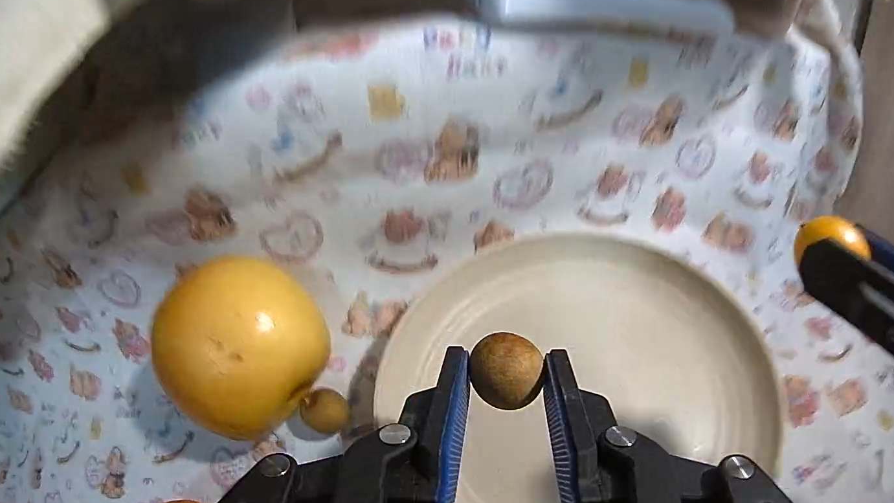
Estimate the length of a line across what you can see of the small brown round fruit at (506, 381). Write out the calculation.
Real size ≈ 2.4 cm
Edges: (506, 332), (506, 410)
Apparent size = 410 − 332 = 78 px
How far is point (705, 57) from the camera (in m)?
0.196
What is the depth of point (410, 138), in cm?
17.7
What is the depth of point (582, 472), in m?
0.071
